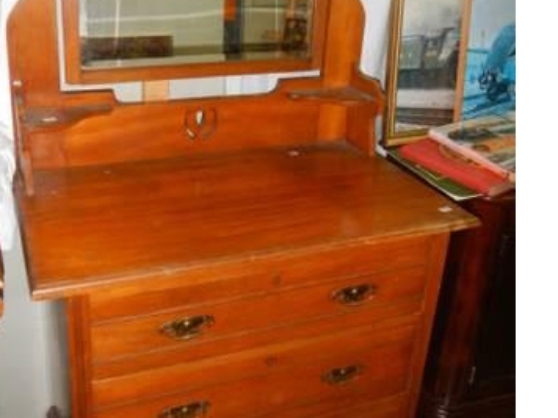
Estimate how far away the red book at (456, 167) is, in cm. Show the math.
Edge pixels: (406, 143), (510, 190)
Actual size ≈ 29.0 cm
Apparent size = √((510 - 406)² + (190 - 143)²) = 114 px
Focal length ≈ 660 px
Depth = focal length × actual size / apparent size = 660 × 29.0 / 114 = 167.9 cm
